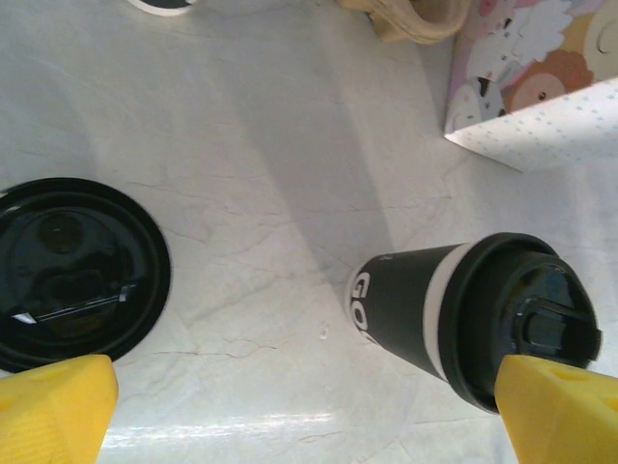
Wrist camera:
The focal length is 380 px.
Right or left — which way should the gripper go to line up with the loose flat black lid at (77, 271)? Left
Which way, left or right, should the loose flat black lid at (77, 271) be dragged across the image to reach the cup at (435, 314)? Right
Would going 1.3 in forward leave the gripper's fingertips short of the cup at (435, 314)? Yes
